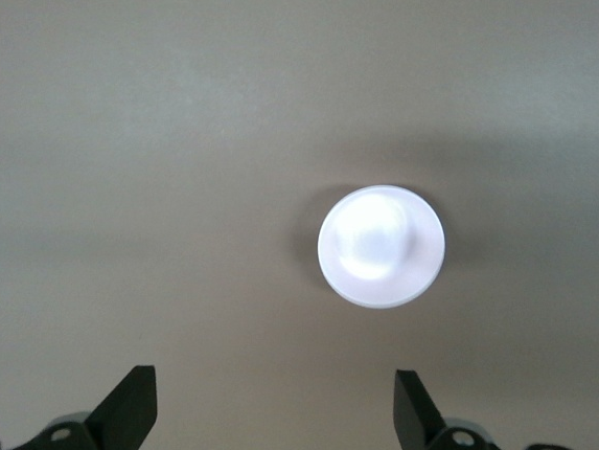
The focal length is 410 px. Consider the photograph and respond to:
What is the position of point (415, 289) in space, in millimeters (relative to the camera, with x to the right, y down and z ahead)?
(116, 64, 402)

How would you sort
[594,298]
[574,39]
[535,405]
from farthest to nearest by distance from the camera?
[535,405] → [594,298] → [574,39]

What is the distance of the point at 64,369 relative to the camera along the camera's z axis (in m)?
0.47

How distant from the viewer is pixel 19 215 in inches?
17.20

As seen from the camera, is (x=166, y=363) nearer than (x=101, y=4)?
No

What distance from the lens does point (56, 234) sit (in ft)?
1.44

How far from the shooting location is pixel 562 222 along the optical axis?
40.5cm

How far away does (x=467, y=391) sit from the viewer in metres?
0.45

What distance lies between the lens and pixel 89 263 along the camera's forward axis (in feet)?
1.46

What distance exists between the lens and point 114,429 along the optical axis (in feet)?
0.39

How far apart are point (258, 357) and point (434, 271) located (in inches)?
8.50

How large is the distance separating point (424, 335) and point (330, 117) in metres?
0.25

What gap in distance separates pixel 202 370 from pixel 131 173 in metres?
0.23

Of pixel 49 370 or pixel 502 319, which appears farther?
pixel 49 370

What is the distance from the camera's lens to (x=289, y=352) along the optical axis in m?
0.45

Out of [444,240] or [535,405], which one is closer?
[444,240]

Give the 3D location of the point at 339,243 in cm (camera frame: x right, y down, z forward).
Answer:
(4.1, 1.9, 41.4)

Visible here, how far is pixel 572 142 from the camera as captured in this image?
1.277 ft

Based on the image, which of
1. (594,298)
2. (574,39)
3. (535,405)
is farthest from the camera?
(535,405)

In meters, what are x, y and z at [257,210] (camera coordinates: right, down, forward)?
(-0.043, -0.014, 0.421)

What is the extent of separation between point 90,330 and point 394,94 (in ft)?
1.38

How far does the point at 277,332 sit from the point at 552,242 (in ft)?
1.00

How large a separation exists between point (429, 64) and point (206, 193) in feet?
0.82
